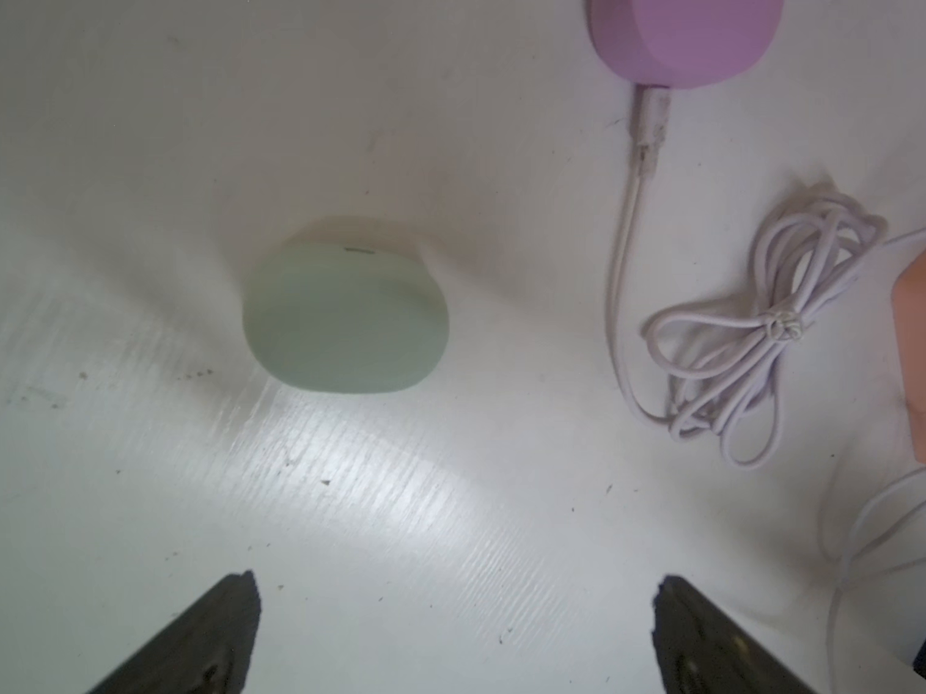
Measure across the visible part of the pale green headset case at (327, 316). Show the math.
Actual size ≈ 5.6 cm
Opposite edges: (244, 311), (448, 324)
Apparent size = √((448 - 244)² + (324 - 311)²) = 204 px
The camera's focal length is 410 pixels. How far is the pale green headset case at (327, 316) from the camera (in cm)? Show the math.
Depth = focal length × actual size / apparent size = 410 × 5.6 / 204 = 11.3 cm
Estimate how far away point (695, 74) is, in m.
0.130
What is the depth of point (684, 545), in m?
0.232
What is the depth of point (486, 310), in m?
0.152
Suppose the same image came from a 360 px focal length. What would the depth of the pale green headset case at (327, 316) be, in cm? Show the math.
Depth = focal length × actual size / apparent size = 360 × 5.6 / 204 = 9.9 cm
